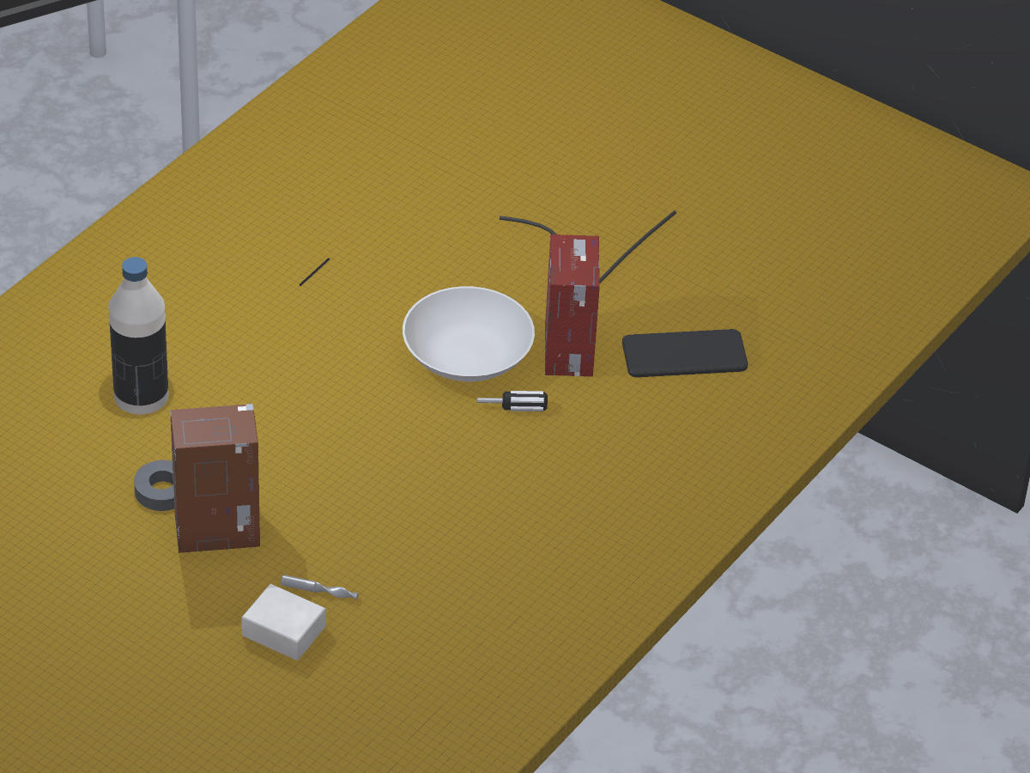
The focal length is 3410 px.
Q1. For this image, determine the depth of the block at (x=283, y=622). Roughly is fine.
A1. 393 centimetres

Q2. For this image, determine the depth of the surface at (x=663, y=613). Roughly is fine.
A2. 401 centimetres

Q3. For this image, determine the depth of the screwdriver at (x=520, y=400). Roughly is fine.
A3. 423 centimetres

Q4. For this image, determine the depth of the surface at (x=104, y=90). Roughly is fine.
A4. 565 centimetres

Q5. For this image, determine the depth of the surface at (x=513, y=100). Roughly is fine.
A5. 469 centimetres

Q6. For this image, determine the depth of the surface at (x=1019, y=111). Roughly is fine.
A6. 457 centimetres

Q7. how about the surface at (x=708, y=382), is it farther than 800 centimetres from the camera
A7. no

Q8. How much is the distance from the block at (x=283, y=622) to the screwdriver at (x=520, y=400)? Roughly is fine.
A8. 48 centimetres

